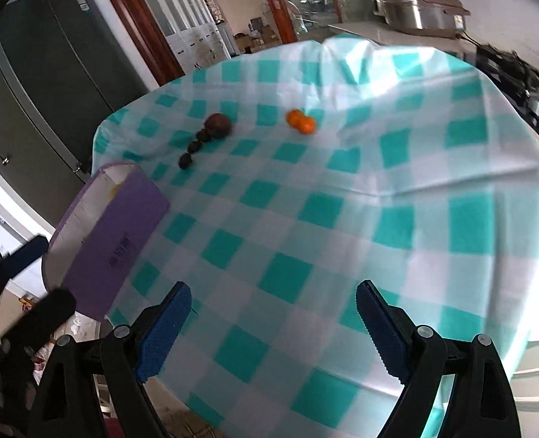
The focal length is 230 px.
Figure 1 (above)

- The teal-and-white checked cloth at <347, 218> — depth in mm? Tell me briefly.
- Estimated at 308mm.
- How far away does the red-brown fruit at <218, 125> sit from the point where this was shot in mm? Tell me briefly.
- 524mm or so.
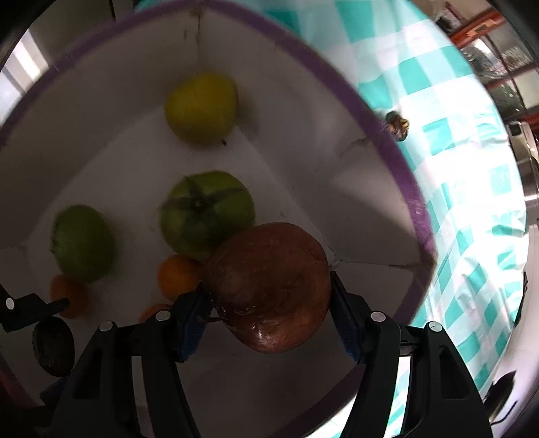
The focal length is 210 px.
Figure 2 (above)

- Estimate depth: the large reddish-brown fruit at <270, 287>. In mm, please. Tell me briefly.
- Close to 82mm.
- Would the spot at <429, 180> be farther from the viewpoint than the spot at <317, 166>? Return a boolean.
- true
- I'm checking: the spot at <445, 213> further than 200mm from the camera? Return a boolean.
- true
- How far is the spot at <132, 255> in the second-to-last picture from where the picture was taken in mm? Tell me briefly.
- That's 384mm.
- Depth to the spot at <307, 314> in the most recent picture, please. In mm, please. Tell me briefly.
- About 84mm from the camera.
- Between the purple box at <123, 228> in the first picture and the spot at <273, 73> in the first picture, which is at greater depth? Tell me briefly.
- The spot at <273, 73> in the first picture is the more distant one.
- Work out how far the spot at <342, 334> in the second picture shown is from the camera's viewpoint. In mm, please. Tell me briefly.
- 79mm.
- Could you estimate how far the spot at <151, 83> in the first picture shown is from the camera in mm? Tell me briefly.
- The depth is 1078mm.
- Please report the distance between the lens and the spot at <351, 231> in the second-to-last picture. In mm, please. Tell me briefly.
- About 293mm.
